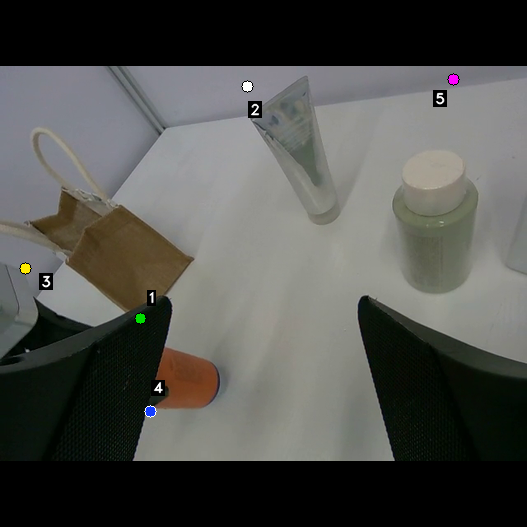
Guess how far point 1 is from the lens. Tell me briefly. 11.6 centimetres or so.
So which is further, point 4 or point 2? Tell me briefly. Point 2, by depth.
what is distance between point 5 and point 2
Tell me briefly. Somewhere around 40.6 centimetres.
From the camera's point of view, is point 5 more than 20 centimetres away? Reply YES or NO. YES
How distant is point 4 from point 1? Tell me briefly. Approximately 36.6 centimetres.
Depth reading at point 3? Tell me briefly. 69.1 centimetres, roughly.
